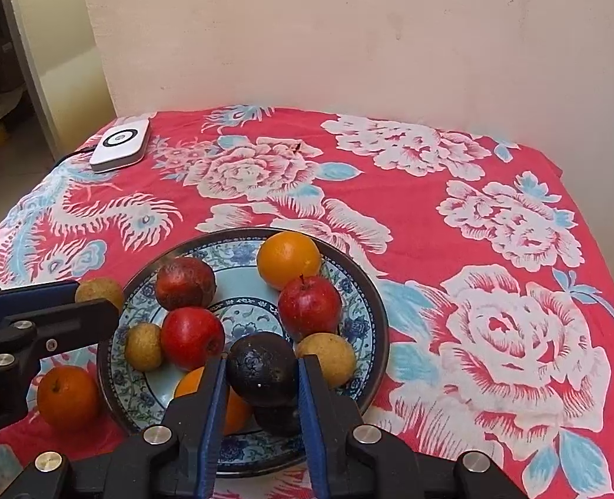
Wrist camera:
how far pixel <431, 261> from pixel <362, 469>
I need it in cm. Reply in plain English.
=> Taking depth into account, pixel <431, 261> and pixel <362, 469> are 17.6 cm apart.
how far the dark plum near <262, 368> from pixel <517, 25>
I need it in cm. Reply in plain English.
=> Taking depth into account, the dark plum near <262, 368> and pixel <517, 25> are 40.3 cm apart.
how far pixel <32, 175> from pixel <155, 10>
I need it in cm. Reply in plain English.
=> Taking depth into account, pixel <32, 175> and pixel <155, 10> are 181.6 cm apart.
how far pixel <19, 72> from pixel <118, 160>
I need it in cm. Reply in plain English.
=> Taking depth into account, pixel <19, 72> and pixel <118, 160> are 286.4 cm apart.
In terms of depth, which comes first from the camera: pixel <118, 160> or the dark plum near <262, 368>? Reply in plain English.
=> Pixel <118, 160> and the dark plum near <262, 368> differ in depth, and the closer of them is the dark plum near <262, 368>.
